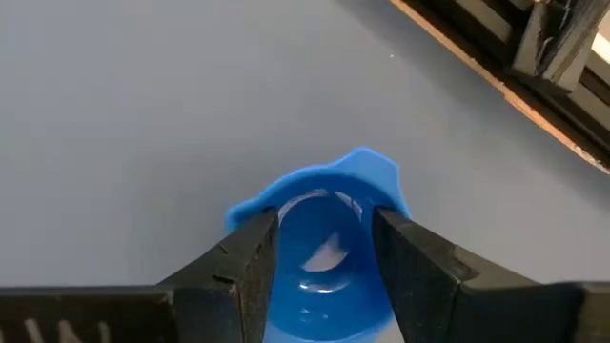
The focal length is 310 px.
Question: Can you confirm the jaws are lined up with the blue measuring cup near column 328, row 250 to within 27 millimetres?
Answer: Yes

